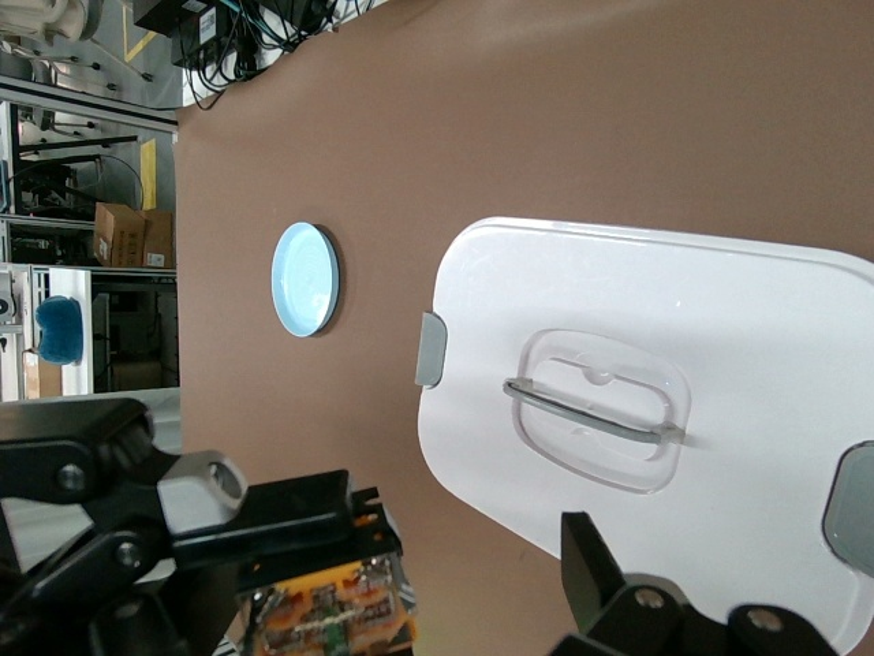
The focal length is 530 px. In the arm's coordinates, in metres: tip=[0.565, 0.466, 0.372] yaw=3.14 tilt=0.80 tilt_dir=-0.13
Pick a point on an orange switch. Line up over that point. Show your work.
Orange switch: pixel (328, 612)
Spot straight below the gripper: (677, 418)
Error right in the picture ≈ 0.021 m (as if seen from straight overhead; perspective puts the point's pixel left of the landing spot)
Error up in the picture ≈ -0.003 m
Picture right, in the arm's axes = (cos(yaw), sin(yaw)) = (cos(3.14), sin(3.14)) = (-1.000, 0.002)
Picture up, in the arm's axes = (-sin(yaw), cos(yaw)) = (-0.002, -1.000)
Move = error right × picture right + error up × picture up = 0.021 × (-1.000, 0.002) + (-0.003) × (-0.002, -1.000) = (-0.021, 0.003) m
Target = tip + move = (0.565, 0.466) + (-0.021, 0.003) = (0.544, 0.469) m
Length of the move = √((-0.021)² + 0.003²) = 0.021 m
Already lined up (within 0.02 m)? 0.021 ≥ 0.02, so no
